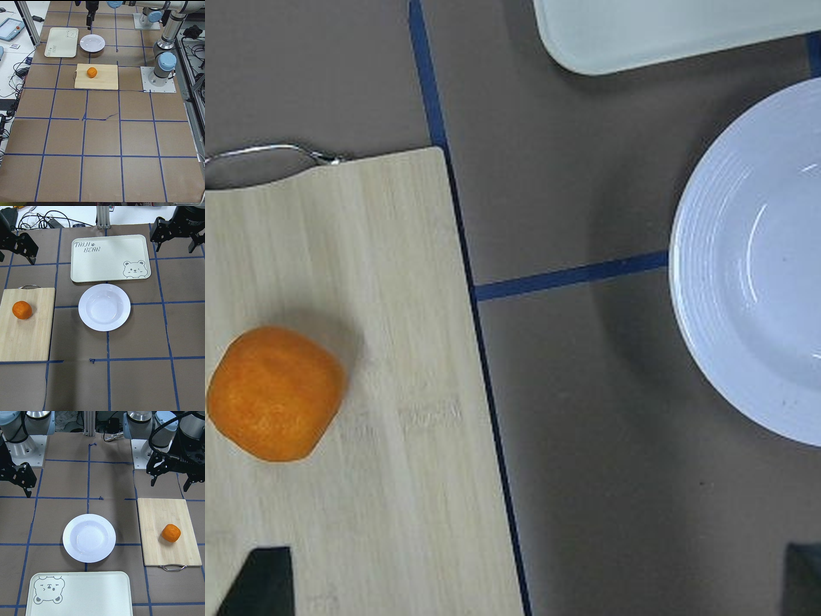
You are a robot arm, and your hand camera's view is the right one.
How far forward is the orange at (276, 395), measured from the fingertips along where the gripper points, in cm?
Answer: Ignoring sideways offset, the orange at (276, 395) is ahead of the fingertips along the tool axis by 27.0 centimetres.
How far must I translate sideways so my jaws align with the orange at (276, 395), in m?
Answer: The side-to-side move that centers the gripper on the orange at (276, 395) is 0.118 metres left.
